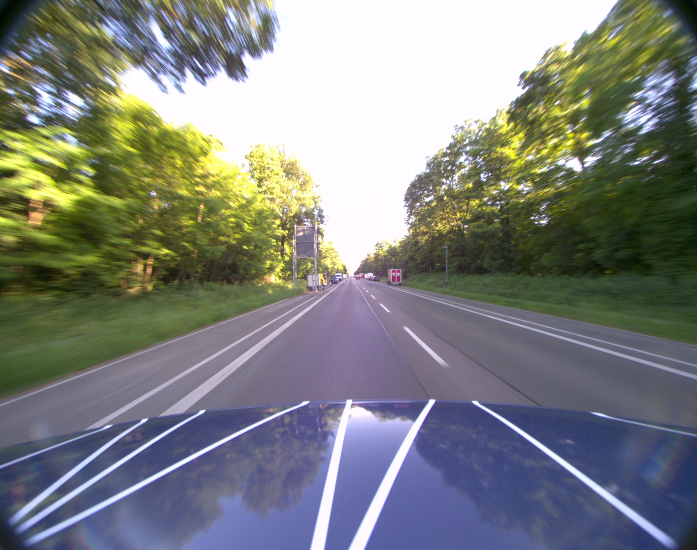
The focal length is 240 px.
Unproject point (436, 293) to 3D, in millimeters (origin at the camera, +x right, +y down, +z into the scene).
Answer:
(7637, 1405, 21525)

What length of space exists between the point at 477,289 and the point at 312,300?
16.2m

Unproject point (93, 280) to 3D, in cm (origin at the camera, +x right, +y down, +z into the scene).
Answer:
(-1199, 13, 1143)

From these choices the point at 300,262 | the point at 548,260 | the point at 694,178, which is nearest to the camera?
the point at 694,178

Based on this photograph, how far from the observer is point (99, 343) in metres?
5.78

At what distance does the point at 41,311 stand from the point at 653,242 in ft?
82.2

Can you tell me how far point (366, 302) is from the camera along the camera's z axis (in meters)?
14.5

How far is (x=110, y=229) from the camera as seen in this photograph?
31.9 feet

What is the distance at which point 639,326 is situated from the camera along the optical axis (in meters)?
7.24

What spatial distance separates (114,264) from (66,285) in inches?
76.1

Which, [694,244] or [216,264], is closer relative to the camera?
[694,244]

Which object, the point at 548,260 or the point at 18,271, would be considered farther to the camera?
the point at 548,260

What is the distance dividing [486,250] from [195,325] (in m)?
33.0

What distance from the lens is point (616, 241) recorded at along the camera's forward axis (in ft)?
50.4

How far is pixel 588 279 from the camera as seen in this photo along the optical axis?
14.7m

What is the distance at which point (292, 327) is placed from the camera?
27.0 ft

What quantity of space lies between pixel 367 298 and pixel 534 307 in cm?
910

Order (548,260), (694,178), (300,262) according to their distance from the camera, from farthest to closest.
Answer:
1. (300,262)
2. (548,260)
3. (694,178)

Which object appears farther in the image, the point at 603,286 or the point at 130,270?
the point at 130,270

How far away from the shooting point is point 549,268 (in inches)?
807

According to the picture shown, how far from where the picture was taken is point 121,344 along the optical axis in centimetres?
619

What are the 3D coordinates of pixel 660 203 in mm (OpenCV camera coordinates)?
(14470, -3435, 11388)

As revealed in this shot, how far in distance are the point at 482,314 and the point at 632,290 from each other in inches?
296
